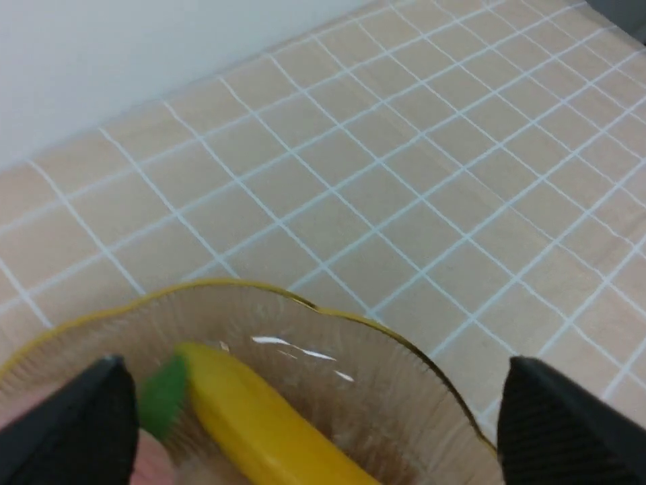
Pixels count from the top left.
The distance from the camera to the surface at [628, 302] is 44.7 cm.
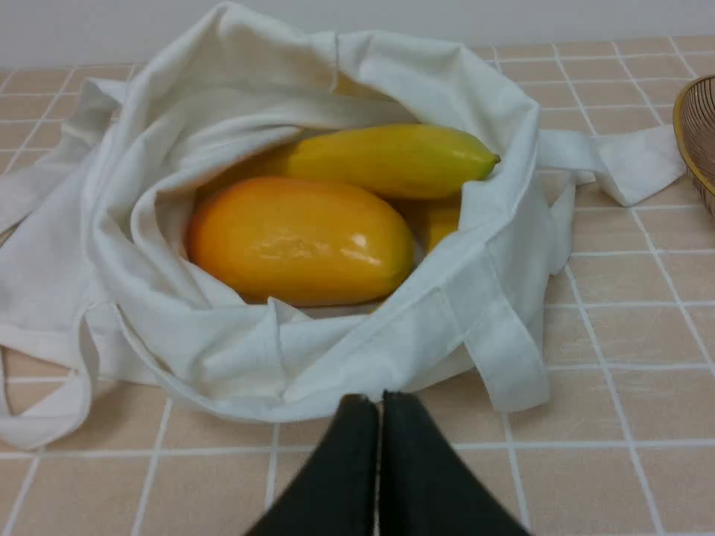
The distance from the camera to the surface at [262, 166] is 31.3 cm.
